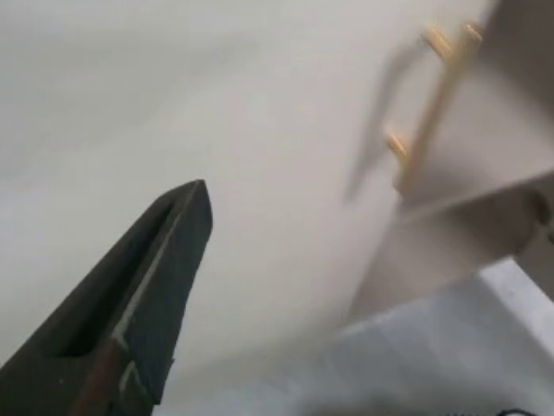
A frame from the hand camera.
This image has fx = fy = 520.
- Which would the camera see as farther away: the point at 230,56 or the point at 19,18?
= point at 230,56
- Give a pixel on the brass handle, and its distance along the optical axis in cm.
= 438,105, 31 cm
